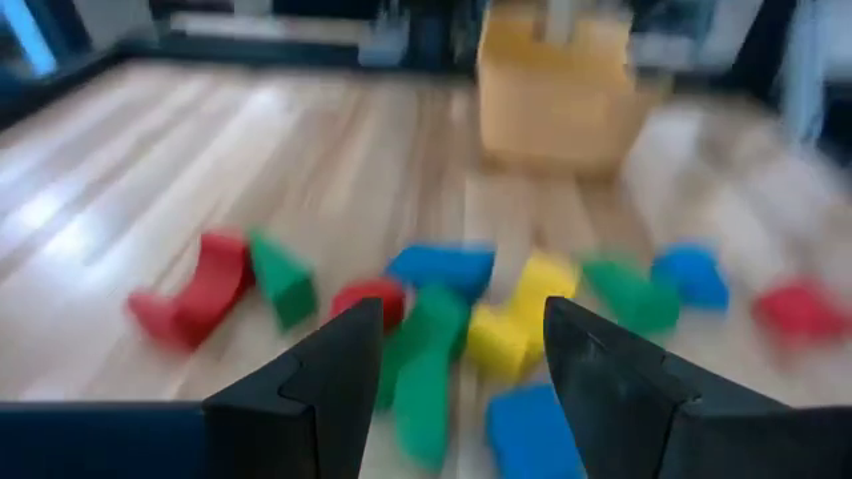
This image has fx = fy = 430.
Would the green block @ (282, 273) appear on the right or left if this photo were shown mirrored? right
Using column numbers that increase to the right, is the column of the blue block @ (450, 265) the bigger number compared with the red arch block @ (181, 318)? yes
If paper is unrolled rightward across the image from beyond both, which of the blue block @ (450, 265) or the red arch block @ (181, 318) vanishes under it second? the blue block
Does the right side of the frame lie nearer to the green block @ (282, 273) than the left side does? no
